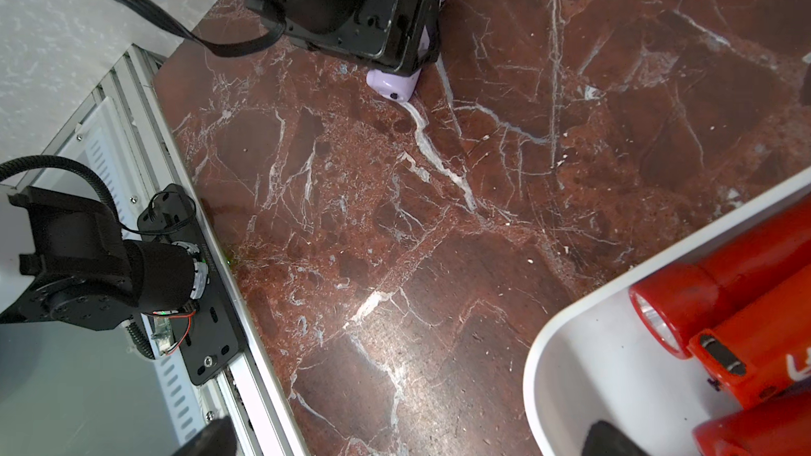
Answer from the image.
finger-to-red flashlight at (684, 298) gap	177 millimeters
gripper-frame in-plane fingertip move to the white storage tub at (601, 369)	right: 129 millimeters; down: 93 millimeters
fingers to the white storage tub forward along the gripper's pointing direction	111 millimeters
